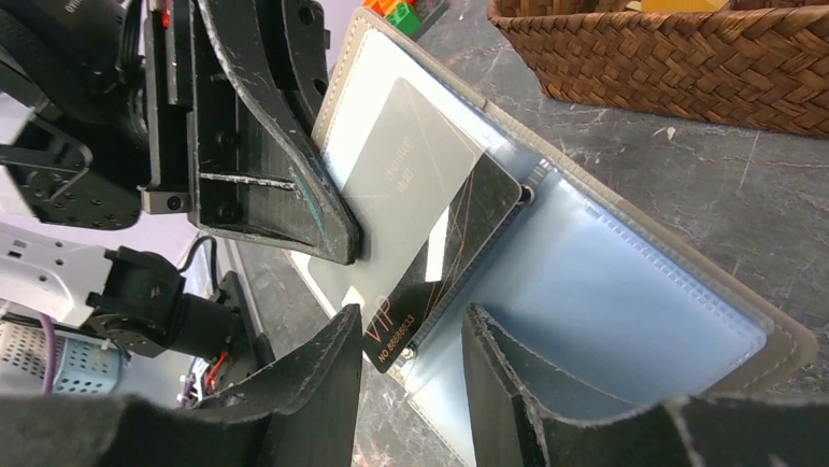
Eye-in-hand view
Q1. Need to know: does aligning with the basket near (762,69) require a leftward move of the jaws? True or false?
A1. False

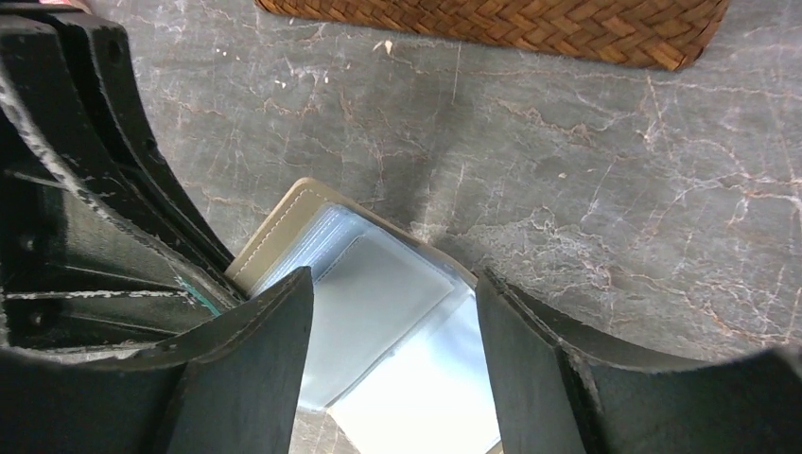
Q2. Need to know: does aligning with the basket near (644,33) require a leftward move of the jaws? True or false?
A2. False

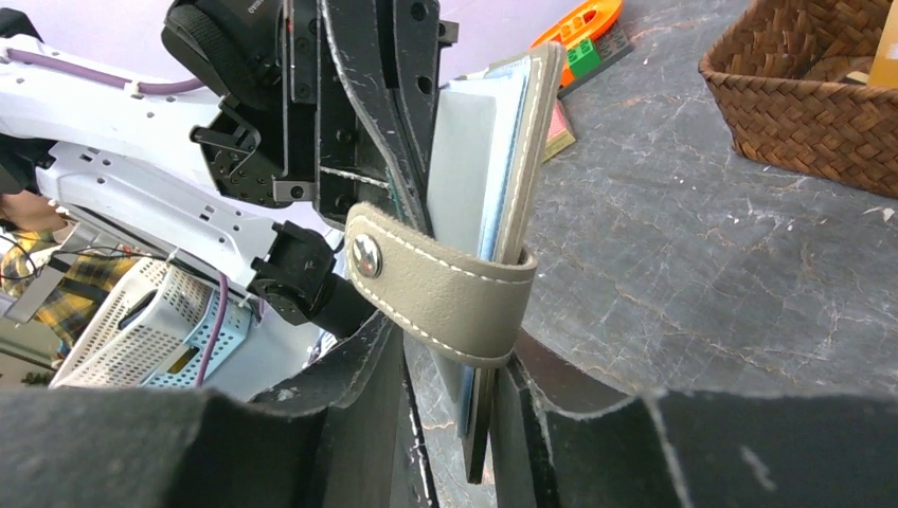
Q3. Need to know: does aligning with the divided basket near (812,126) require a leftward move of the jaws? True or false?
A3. False

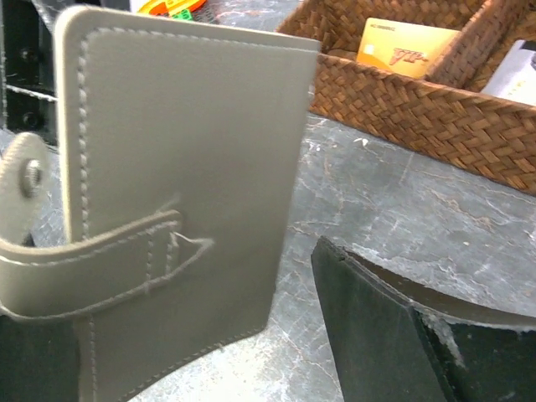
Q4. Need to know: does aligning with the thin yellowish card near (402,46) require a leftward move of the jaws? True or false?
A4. False

